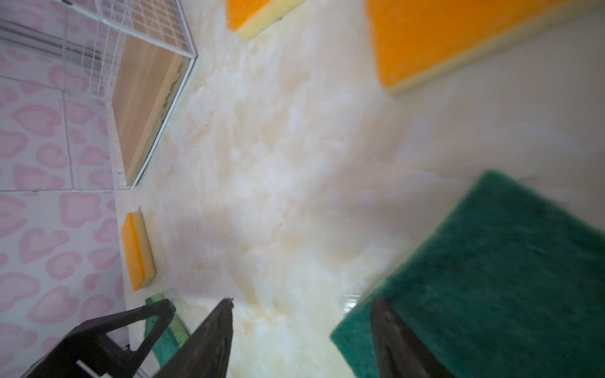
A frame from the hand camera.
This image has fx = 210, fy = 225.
Relative to my fingers, the green sponge at (496,292) is on my right.
The forward offset of the orange sponge at (137,251) from the gripper's fingertips along the approach axis is 21.9 cm.
To be in line with the orange sponge at (137,251), the fingertips should slide 27.5 cm left.
Seen from the wrist camera, the green sponge at (496,292) sits off the gripper axis vertically, at 2.0 cm up.
Along the camera's viewing axis, the green sponge at (496,292) is 7.9 cm out.
